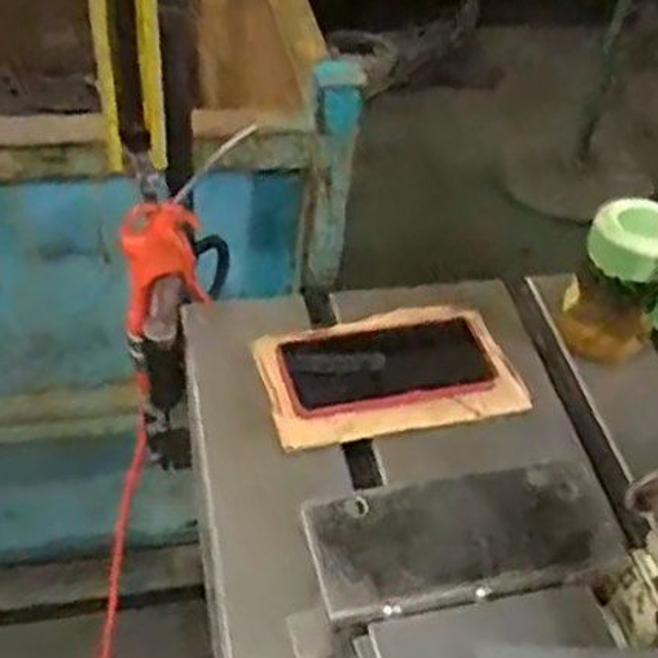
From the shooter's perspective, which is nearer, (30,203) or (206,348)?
(206,348)

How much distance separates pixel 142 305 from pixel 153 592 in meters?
0.899

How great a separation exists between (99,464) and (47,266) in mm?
347

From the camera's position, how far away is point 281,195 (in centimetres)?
109.0

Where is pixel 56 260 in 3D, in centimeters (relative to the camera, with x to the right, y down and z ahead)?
(-33.6, -8.5, 117.0)

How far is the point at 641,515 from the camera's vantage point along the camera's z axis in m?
0.544

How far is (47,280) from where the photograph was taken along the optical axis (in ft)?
3.898

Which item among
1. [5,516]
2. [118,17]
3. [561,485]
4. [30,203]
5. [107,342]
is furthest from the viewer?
[5,516]

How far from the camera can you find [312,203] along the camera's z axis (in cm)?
109.0

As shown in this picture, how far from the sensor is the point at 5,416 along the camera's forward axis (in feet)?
4.133

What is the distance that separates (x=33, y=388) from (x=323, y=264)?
43.6cm

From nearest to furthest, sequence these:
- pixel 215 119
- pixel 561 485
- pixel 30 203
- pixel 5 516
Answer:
1. pixel 561 485
2. pixel 215 119
3. pixel 30 203
4. pixel 5 516

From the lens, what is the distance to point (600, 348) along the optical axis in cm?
82.8

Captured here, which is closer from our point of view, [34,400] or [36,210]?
[36,210]

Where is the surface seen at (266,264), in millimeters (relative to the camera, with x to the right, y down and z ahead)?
(-75, -77, 1151)

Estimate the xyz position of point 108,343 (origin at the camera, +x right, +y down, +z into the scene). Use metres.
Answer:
(-0.288, 0.019, 1.247)

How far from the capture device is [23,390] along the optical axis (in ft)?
4.126

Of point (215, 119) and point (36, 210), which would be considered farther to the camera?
point (36, 210)

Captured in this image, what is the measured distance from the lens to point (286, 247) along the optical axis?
1.137 meters

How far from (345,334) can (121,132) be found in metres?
0.248

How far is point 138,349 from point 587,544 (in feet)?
1.713

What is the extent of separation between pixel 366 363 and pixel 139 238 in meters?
0.223

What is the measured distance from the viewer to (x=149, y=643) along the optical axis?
1662 millimetres
